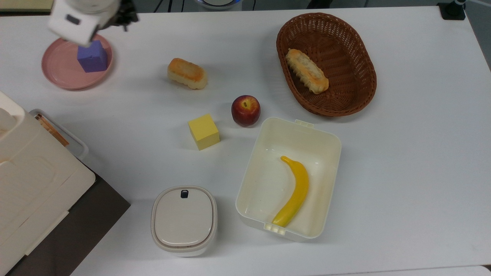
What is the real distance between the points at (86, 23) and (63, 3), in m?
0.043
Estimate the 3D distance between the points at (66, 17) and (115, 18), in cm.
10.2
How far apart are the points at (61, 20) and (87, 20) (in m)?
0.037
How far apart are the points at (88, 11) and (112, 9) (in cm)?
4.2
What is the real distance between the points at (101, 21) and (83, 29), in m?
0.031
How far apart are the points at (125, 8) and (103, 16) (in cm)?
12.1
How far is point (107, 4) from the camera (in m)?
0.524
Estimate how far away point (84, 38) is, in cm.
53.6
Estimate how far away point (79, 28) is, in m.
0.531
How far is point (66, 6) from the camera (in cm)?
52.1
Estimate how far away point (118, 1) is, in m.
0.557
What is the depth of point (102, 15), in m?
0.536
